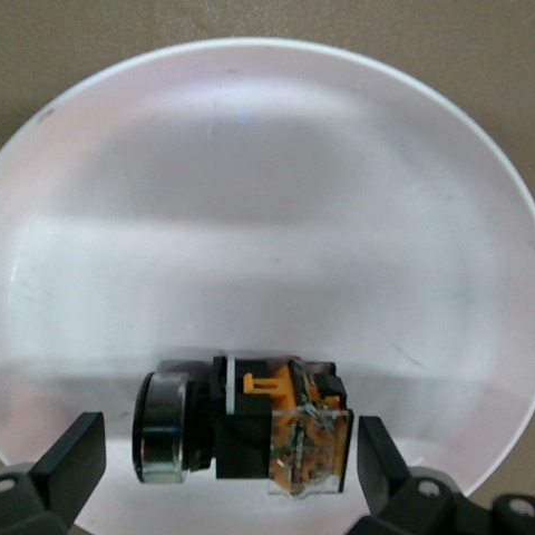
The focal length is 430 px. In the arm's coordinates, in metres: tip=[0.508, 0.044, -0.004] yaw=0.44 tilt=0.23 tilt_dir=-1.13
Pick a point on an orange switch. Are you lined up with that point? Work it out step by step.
Orange switch: pixel (239, 429)
Spot straight below the gripper: (235, 426)
Offset right in the image ≈ 0.003 m
Offset up in the image ≈ 0.024 m
Image right, in the arm's axes = (cos(yaw), sin(yaw)) = (cos(0.44), sin(0.44)) = (0.905, 0.426)
Image up, in the arm's axes = (-sin(yaw), cos(yaw)) = (-0.426, 0.905)
Move = offset right × image right + offset up × image up = 0.003 × (0.905, 0.426) + 0.024 × (-0.426, 0.905) = (-0.008, 0.023) m
Goal = tip + move = (0.508, 0.044) + (-0.008, 0.023) = (0.500, 0.067) m
Length of the move = √((-0.008)² + 0.023²) = 0.024 m
Lined up (within 0.02 m)? 0.024 ≥ 0.02, so no
